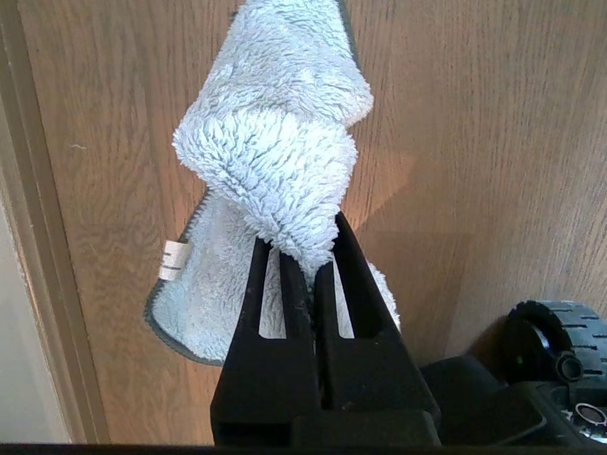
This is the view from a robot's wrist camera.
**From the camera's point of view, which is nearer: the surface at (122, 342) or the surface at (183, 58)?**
the surface at (183, 58)

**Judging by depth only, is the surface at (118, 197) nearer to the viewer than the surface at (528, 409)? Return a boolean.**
false

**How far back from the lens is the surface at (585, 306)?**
around 51.2 centimetres

